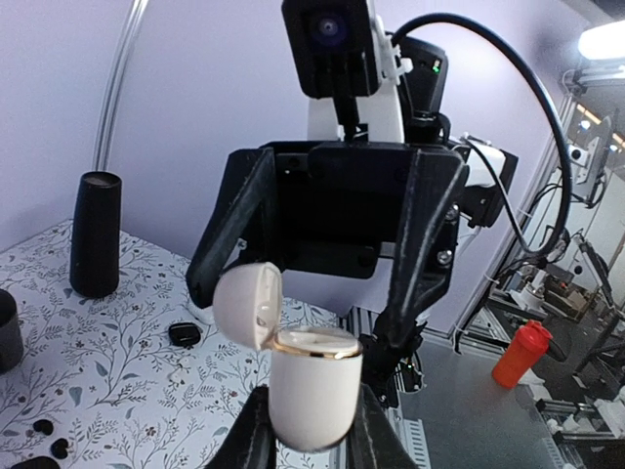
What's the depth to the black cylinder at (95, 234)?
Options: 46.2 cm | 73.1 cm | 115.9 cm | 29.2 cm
46.2 cm
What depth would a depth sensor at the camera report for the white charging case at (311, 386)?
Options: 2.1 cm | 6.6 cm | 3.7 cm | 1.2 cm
6.6 cm
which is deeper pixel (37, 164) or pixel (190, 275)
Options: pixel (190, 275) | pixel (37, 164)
pixel (37, 164)
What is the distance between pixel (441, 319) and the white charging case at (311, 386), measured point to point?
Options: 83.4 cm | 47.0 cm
83.4 cm
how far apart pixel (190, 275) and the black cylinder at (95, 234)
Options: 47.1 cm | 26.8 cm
47.1 cm
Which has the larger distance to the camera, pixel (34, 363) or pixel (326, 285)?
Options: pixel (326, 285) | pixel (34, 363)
pixel (326, 285)
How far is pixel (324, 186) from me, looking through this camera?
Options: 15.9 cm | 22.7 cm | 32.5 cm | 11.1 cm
15.9 cm
